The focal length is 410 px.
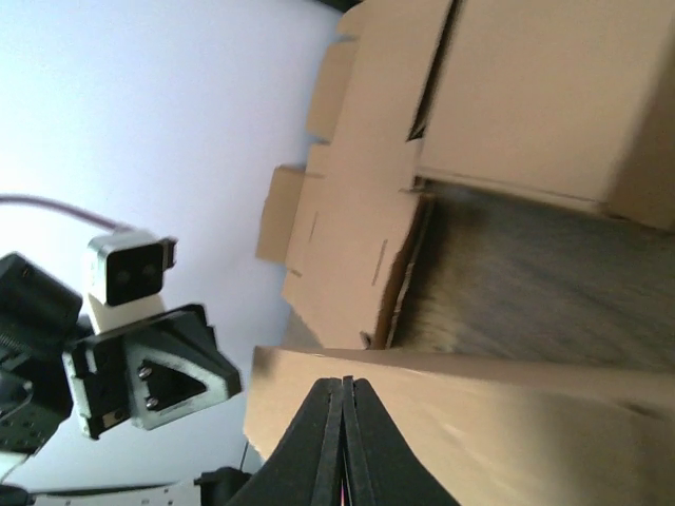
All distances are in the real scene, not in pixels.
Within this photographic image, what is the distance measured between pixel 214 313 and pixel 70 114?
41.9cm

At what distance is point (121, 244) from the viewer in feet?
0.856

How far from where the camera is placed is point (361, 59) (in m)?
0.659

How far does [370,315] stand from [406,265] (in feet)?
0.419

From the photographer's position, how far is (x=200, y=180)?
2.407 ft

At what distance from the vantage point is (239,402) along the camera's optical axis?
0.888m

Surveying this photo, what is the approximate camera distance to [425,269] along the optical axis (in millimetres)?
430

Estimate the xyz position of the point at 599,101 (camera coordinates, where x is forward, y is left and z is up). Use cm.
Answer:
(21.6, -14.0, 8.0)

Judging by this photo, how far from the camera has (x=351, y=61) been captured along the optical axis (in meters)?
0.694

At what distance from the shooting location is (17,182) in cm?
63.6

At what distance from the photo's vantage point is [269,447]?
0.756 ft

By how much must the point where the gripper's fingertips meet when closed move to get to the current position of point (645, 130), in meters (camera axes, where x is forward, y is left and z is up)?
(0.104, -0.150, 0.094)

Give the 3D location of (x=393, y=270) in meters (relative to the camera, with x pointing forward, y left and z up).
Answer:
(0.396, -0.056, -0.017)

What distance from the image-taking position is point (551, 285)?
29.3 cm

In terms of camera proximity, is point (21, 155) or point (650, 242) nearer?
point (650, 242)

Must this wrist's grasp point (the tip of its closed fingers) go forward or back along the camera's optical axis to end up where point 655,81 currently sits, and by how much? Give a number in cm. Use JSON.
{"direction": "forward", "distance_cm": 9.8}

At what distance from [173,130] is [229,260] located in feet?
0.833

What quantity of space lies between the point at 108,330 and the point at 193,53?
0.560 m

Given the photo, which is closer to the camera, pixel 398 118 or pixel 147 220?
pixel 398 118

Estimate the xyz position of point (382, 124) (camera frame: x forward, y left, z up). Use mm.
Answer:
(558, -64, 174)

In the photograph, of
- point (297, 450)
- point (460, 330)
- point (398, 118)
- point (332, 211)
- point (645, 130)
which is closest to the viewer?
point (297, 450)

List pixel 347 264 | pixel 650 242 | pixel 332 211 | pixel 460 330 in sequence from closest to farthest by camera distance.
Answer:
pixel 650 242
pixel 460 330
pixel 347 264
pixel 332 211

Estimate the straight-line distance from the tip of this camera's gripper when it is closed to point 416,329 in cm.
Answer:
34.6

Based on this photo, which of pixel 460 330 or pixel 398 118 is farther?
pixel 398 118

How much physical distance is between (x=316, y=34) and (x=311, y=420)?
2.573ft

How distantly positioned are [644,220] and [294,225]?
62.7 centimetres

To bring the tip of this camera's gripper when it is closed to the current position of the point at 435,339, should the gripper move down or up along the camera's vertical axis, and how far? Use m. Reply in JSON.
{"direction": "down", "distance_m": 0.050}
